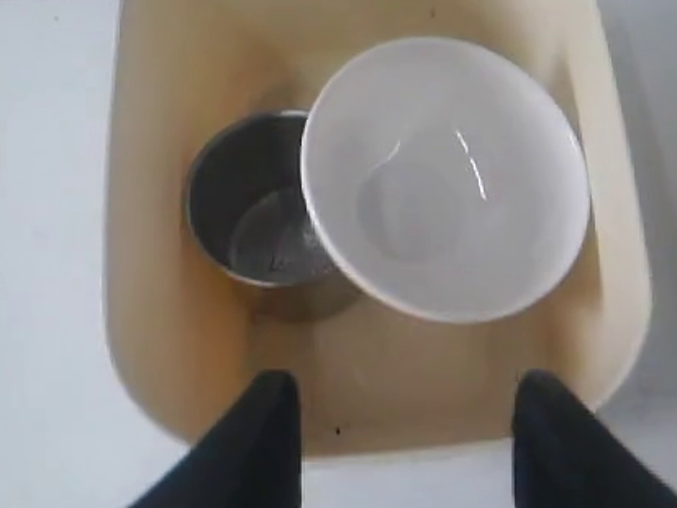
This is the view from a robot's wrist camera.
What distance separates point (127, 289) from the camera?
27.6cm
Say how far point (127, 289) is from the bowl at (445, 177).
12.8cm
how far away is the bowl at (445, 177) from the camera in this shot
32.1cm
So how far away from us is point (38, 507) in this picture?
38.8cm
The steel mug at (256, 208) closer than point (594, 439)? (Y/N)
N
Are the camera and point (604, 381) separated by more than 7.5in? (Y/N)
Y
